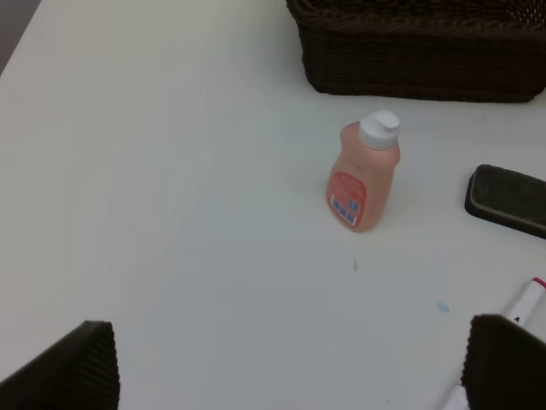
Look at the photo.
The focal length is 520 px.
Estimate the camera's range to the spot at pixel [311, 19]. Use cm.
Estimated at 42.6 cm.
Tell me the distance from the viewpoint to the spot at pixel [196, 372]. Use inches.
Depth: 13.8 in.
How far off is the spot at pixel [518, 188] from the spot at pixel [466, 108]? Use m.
0.116 m or so.
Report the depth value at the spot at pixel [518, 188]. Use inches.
It's about 17.4 in away.
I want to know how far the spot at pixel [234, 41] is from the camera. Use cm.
55.5 cm from the camera.
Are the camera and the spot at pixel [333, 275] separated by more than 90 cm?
No.
